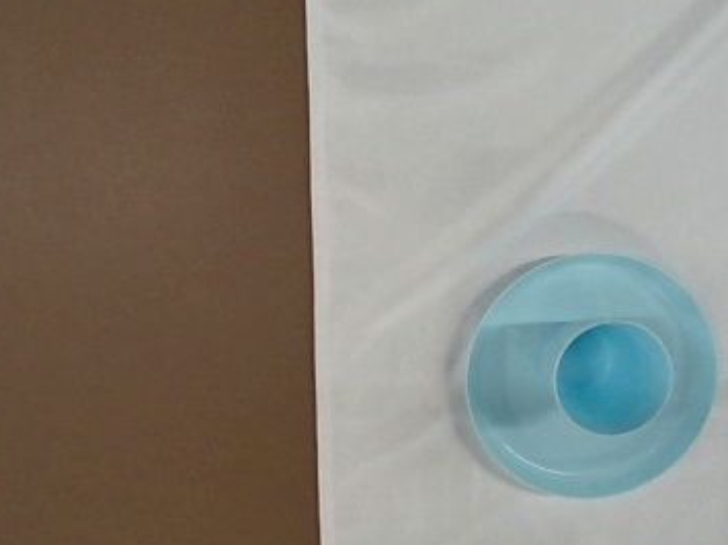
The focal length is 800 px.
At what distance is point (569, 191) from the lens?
23.45 inches

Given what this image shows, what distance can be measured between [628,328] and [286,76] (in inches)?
12.16

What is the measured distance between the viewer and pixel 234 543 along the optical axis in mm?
601

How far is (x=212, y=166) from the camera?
1.910ft

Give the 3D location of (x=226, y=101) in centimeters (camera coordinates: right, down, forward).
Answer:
(-10.0, -12.2, 57.9)

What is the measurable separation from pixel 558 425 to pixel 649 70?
0.863 ft

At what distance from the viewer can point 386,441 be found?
0.60 meters

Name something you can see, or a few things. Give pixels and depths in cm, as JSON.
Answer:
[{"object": "cup", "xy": [614, 375], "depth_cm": 59.3}]

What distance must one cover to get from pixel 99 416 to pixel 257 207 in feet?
0.66

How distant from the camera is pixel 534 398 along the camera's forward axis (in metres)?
0.60

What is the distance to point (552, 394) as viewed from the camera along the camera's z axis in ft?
1.96

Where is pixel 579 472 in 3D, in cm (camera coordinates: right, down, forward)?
(16.3, 15.2, 60.3)

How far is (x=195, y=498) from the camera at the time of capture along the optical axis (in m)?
0.60

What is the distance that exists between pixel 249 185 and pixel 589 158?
0.25 metres

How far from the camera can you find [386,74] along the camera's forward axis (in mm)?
583
